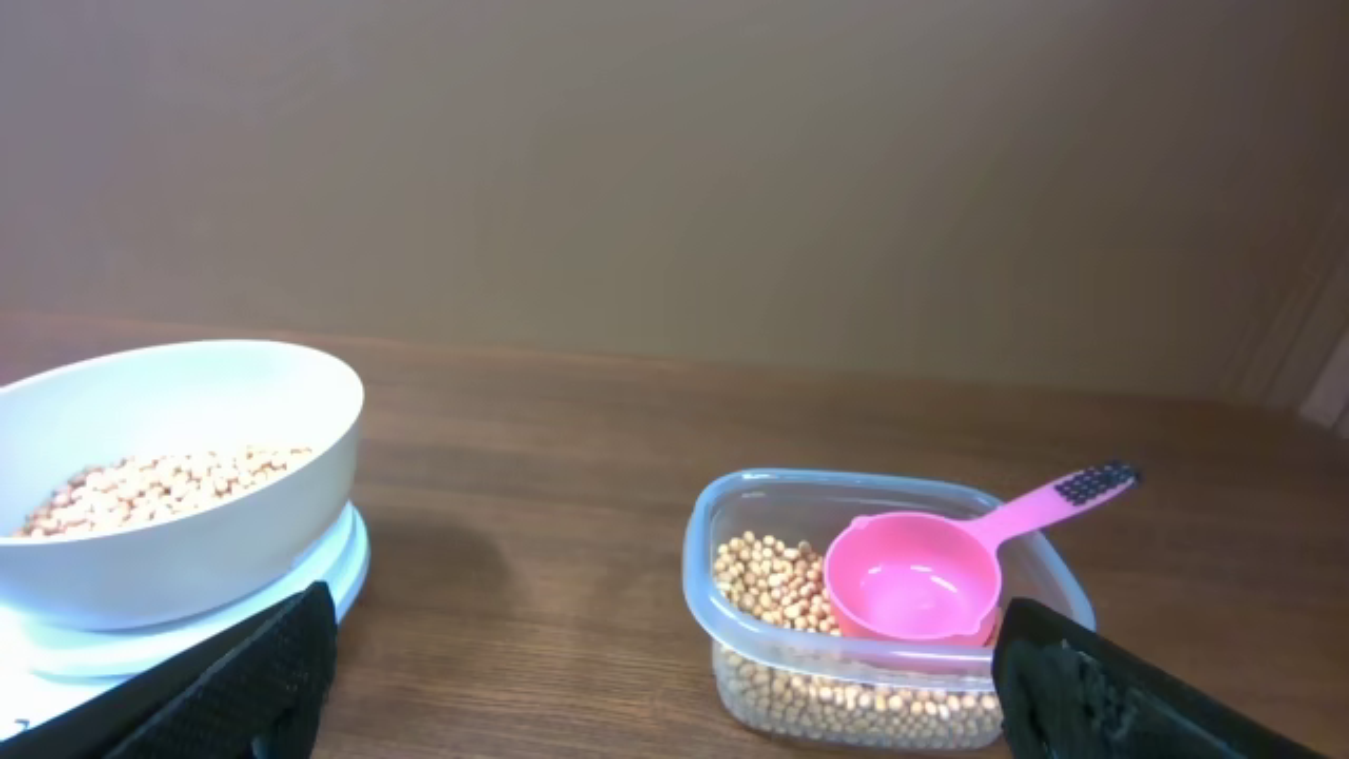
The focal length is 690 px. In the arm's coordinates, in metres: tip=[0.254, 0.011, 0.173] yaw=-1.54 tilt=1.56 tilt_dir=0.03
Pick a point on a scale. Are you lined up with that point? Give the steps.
Scale: at (64, 665)
Spot straight below the gripper: below the image
Offset right in the image: about -0.225 m
Offset up in the image: about 0.117 m
Image right, in the arm's axes = (cos(yaw), sin(yaw)) = (cos(-1.54), sin(-1.54)) = (0.031, -1.000)
Image up, in the arm's axes = (-sin(yaw), cos(yaw)) = (1.000, 0.031)
Move = offset right * image right + offset up * image up = -0.225 * (0.031, -1.000) + 0.117 * (1.000, 0.031) = (0.110, 0.229) m
Goal = tip + move = (0.254, 0.011) + (0.110, 0.229) = (0.364, 0.240) m
Distance to move = sqrt(0.110^2 + 0.229^2) = 0.254 m
Lined up (within 0.02 m)? 0.254 >= 0.02, so no
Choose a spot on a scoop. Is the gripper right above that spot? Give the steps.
Scoop: at (911, 561)
Spot straight below the gripper: below the image
Offset right in the image: about 0.125 m
Offset up in the image: about 0.188 m
Image right, in the arm's axes = (cos(yaw), sin(yaw)) = (cos(-1.54), sin(-1.54)) = (0.031, -1.000)
Image up, in the arm's axes = (-sin(yaw), cos(yaw)) = (1.000, 0.031)
Move = offset right * image right + offset up * image up = 0.125 * (0.031, -1.000) + 0.188 * (1.000, 0.031) = (0.192, -0.119) m
Goal = tip + move = (0.254, 0.011) + (0.192, -0.119) = (0.446, -0.108) m
Distance to move = sqrt(0.192^2 + (-0.119)^2) = 0.226 m
Lined up (within 0.02 m)? 0.226 >= 0.02, so no
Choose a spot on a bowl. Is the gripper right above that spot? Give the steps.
Bowl: at (213, 393)
Spot straight below the gripper: below the image
Offset right in the image: about -0.243 m
Offset up in the image: about 0.260 m
Image right, in the arm's axes = (cos(yaw), sin(yaw)) = (cos(-1.54), sin(-1.54)) = (0.031, -1.000)
Image up, in the arm's axes = (-sin(yaw), cos(yaw)) = (1.000, 0.031)
Move = offset right * image right + offset up * image up = -0.243 * (0.031, -1.000) + 0.260 * (1.000, 0.031) = (0.252, 0.251) m
Goal = tip + move = (0.254, 0.011) + (0.252, 0.251) = (0.506, 0.262) m
Distance to move = sqrt(0.252^2 + 0.251^2) = 0.356 m
Lined up (within 0.02 m)? 0.356 >= 0.02, so no
